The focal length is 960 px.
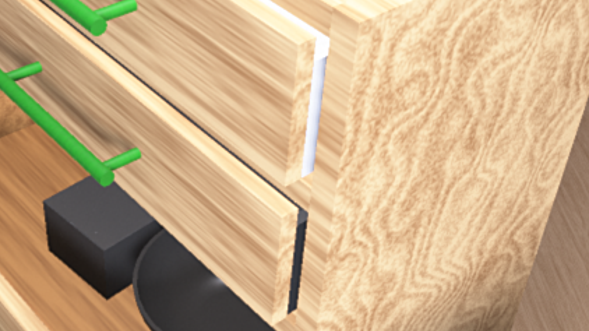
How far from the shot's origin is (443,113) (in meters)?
0.529

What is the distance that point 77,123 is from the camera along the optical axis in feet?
2.221

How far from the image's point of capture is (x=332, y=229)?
20.20 inches

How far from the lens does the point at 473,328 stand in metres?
0.745

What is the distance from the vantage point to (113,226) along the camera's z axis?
71.0 cm
